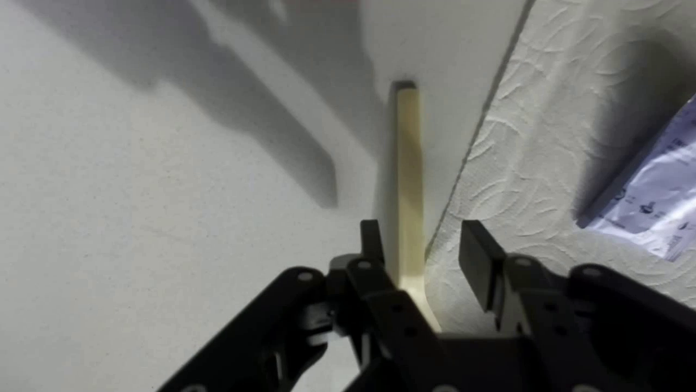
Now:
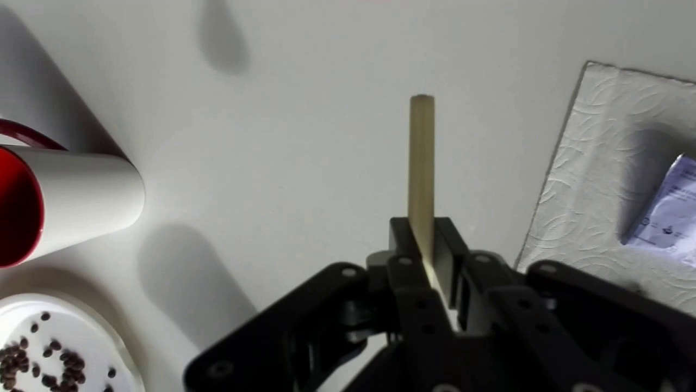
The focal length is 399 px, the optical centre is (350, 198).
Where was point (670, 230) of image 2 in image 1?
[650, 207]
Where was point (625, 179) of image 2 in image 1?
[599, 124]
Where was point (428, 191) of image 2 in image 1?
moved
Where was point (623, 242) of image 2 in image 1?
[581, 223]
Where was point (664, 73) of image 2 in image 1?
out of view
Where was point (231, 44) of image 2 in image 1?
out of view
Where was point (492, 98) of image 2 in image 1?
out of view
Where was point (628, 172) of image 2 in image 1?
[604, 112]
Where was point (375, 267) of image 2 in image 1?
on the gripper
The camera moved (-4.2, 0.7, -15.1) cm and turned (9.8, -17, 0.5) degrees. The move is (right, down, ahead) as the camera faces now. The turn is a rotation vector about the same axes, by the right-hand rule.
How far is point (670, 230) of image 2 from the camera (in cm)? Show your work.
Match in image 1: (650, 207)
Lens distortion: small
Without the rotation = (650, 207) rotated by (-9.8, 17, -0.5) degrees = (910, 289)
Disparity in x = 910 - 670 = 240 px
Pixels from centre = 910 - 350 = 560 px
Depth = (focal length * move right - pixels from centre * move ahead) / disparity = (399 * (-4.2) - 560 * (-15.1)) / 240 = (-1675.8 - (-8456)) / 240 = 6780.2 / 240 = 28.3 cm
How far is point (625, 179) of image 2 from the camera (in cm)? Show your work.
Match in image 1: (599, 124)
Lens distortion: small
Without the rotation = (599, 124) rotated by (-9.8, 17, -0.5) degrees = (799, 179)
Disparity in x = 799 - 625 = 174 px
Pixels from centre = 799 - 350 = 449 px
Depth = (focal length * move right - pixels from centre * move ahead) / disparity = (399 * (-4.2) - 449 * (-15.1)) / 174 = (-1675.8 - (-6779.9)) / 174 = 5104.1 / 174 = 29.3 cm
